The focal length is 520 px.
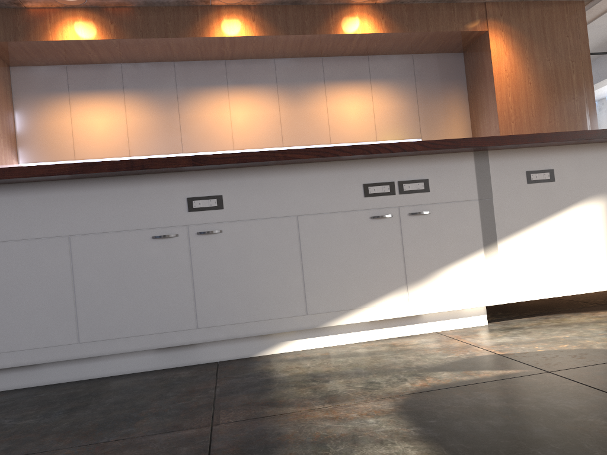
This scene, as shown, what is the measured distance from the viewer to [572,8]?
17.2 feet

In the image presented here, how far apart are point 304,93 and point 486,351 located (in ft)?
12.4

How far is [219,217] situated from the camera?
2475 millimetres

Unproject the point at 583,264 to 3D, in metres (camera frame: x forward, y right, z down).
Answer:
(2.82, 1.38, 0.14)

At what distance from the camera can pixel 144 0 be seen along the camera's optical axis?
4.40 metres

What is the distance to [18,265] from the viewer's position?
2309mm

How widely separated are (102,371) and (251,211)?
100 cm

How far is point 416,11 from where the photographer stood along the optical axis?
4.96 m

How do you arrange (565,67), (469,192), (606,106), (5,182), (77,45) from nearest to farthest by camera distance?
1. (5,182)
2. (469,192)
3. (77,45)
4. (565,67)
5. (606,106)

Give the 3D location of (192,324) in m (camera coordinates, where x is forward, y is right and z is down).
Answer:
(2.43, -0.62, 0.40)

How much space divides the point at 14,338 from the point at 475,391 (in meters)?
1.95

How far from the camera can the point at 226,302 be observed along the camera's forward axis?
8.09 feet

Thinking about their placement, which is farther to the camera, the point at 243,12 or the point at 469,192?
the point at 243,12

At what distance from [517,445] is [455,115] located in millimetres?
4839

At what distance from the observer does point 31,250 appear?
2.32 metres

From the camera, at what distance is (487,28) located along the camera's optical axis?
5088 millimetres

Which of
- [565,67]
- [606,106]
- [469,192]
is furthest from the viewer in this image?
[606,106]

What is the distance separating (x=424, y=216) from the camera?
8.73ft

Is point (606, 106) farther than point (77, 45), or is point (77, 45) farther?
point (606, 106)

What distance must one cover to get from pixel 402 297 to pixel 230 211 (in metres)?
0.95

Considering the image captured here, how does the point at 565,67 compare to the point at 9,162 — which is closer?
the point at 9,162

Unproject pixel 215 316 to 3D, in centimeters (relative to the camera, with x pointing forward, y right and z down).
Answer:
(246, -52, 36)

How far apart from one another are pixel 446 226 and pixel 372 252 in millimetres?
414
